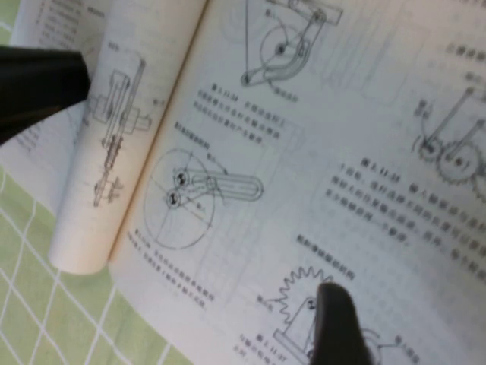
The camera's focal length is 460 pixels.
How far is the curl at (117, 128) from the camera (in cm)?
18.9
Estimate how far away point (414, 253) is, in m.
0.148
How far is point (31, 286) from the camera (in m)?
0.316
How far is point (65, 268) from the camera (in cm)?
21.8
